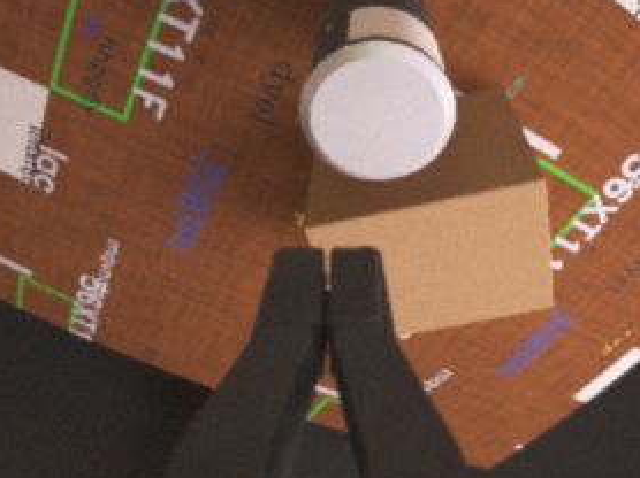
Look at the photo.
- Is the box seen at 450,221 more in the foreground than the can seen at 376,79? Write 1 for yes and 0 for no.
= 0
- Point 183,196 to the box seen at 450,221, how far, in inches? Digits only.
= 8
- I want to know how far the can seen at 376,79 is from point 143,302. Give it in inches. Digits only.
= 13
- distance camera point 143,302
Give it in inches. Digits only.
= 18
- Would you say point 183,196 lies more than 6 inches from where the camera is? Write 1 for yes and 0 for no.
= 1
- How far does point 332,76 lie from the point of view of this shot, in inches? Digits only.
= 7
